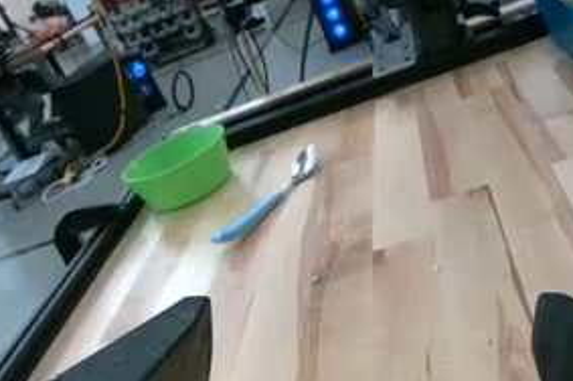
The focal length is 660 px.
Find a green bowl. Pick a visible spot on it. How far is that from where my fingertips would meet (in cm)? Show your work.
Where the fingertips would meet: pixel (374, 322), depth ≈ 11.0 cm
Green bowl: pixel (175, 167), depth ≈ 68.1 cm
Forward = object depth - fingertip depth = 68.1 - 11.0 = 57.1 cm
Right of the fingertips ≈ -15.4 cm
Down from the fingertips ≈ -6.1 cm
Distance = √(forward² + right² + down²) = √(57.1² + (-15.4)² + (-6.1)²) = 59.5 cm
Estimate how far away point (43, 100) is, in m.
4.430
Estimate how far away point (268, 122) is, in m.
0.794
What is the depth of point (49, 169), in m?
4.357
